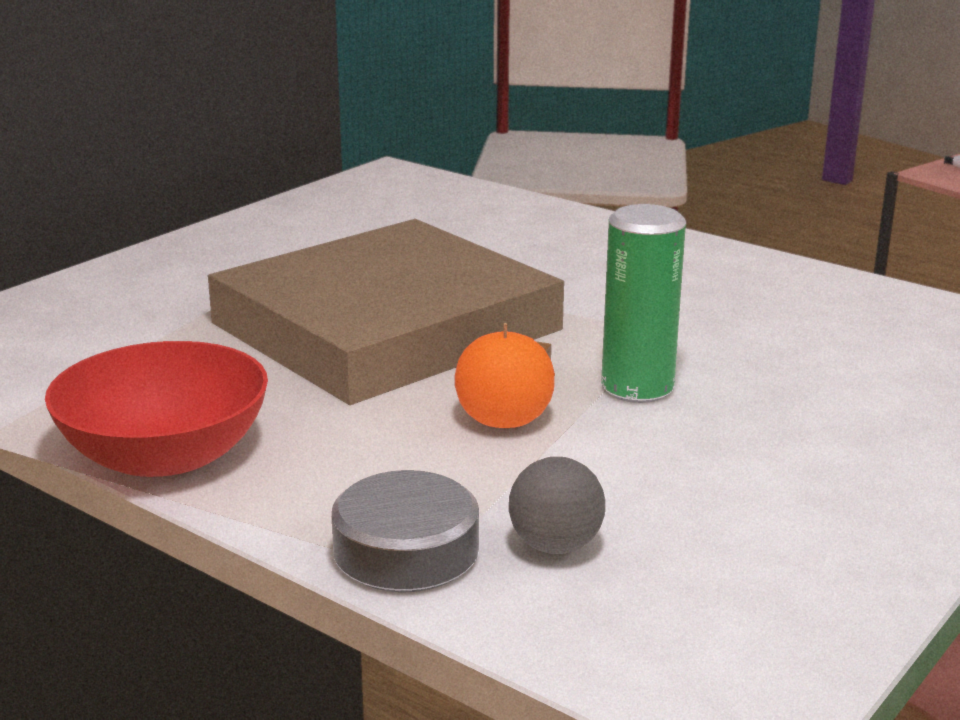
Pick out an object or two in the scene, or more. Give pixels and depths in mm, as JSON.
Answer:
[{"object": "bowl", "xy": [158, 405], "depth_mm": 962}, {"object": "can", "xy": [405, 530], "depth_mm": 776}]

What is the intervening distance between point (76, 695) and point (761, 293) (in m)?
0.845

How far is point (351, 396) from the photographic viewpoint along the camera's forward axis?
3.240 feet

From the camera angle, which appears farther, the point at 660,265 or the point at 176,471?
the point at 660,265

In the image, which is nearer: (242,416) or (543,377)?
(242,416)

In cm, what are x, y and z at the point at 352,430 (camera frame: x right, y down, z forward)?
(-8.8, 4.8, 95.7)

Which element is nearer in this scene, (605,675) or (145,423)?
(605,675)

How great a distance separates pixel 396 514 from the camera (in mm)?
791

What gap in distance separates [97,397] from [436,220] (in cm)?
48.6

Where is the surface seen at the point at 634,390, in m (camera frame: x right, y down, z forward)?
(0.110, 0.022, 0.988)

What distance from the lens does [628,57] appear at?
9.976ft

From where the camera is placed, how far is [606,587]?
0.788 metres

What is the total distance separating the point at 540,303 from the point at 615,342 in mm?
118

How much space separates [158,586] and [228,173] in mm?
464

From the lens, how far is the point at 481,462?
3.008ft

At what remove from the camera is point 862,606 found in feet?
2.534

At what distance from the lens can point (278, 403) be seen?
993 mm

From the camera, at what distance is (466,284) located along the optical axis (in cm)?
108.4
